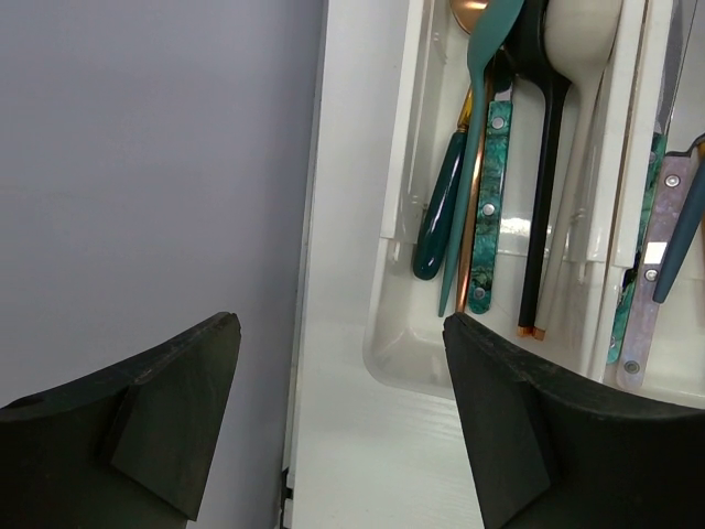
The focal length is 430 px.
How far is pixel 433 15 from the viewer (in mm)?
216

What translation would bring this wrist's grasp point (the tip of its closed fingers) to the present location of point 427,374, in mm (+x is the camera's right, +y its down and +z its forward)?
(42, 35, 63)

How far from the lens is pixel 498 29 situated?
0.20 metres

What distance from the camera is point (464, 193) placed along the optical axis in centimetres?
23.3

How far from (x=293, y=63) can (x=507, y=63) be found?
0.472 feet

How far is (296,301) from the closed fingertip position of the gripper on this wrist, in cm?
17.8

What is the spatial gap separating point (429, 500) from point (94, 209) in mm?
238

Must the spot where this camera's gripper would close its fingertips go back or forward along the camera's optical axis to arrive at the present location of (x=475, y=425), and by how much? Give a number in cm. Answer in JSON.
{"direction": "back", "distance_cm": 3.8}

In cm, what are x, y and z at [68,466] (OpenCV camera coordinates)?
(-4.3, 2.9, 6.3)

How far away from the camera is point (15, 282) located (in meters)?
0.15

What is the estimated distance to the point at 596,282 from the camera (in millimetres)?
175

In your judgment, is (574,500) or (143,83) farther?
(143,83)

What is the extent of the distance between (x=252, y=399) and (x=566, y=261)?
0.21 metres

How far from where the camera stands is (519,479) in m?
0.08

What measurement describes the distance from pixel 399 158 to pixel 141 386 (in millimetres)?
153

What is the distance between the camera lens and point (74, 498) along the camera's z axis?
67 millimetres

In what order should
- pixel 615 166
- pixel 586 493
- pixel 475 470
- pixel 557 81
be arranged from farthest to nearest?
pixel 557 81 > pixel 615 166 > pixel 475 470 > pixel 586 493

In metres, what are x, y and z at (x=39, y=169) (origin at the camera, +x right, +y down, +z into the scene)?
(-0.113, -0.036, 0.152)

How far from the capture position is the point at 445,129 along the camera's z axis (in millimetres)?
250

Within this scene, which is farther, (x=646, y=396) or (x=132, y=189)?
(x=646, y=396)

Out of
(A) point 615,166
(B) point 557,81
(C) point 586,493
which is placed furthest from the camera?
(B) point 557,81

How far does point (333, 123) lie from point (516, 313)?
0.535 feet

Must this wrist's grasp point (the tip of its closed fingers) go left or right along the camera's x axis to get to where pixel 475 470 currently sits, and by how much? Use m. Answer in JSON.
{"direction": "right", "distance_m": 0.037}

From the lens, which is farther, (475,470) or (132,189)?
(132,189)

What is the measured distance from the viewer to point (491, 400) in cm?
9.7

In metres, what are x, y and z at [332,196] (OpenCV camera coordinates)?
(-0.015, -0.048, 0.281)

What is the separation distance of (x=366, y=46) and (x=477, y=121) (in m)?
0.10
